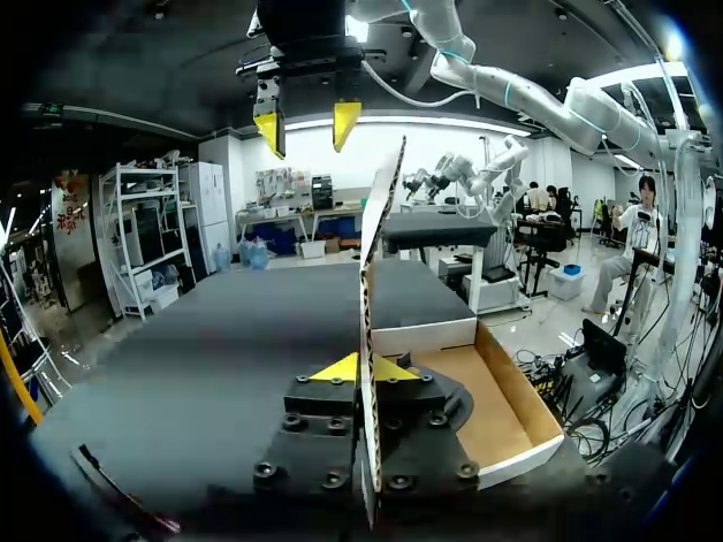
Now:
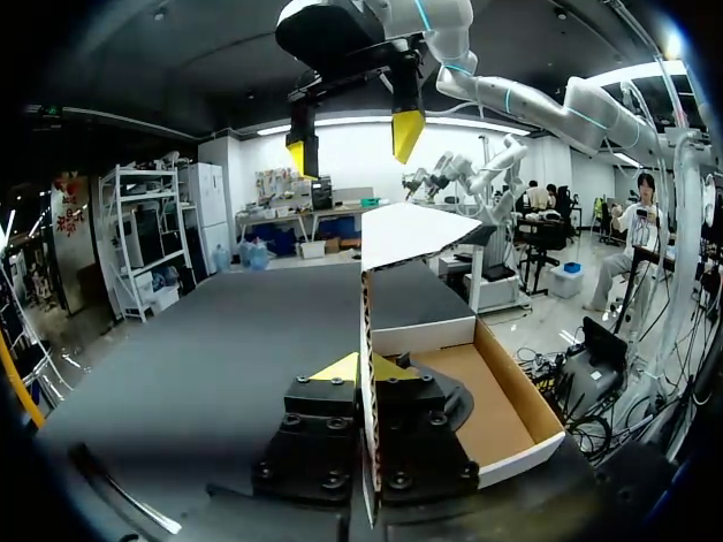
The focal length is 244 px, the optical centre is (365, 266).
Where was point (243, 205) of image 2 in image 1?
[243, 204]
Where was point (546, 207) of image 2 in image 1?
[546, 209]
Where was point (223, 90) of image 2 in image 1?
[225, 89]
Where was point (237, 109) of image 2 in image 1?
[238, 109]
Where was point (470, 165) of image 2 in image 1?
[470, 165]
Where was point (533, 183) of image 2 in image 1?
[534, 184]
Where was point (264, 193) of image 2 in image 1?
[264, 193]
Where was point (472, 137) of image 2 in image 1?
[473, 138]
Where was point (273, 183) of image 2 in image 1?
[273, 182]
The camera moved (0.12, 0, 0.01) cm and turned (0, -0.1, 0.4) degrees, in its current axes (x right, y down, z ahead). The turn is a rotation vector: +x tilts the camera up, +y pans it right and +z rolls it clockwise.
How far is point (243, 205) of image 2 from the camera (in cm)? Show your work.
Match in image 1: (243, 204)
Lens distortion: too large to triangulate
Estimated depth ≈ 464.6 cm
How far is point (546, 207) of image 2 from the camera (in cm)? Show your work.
Match in image 1: (546, 209)
Lens distortion: too large to triangulate
Estimated depth ≈ 386.7 cm
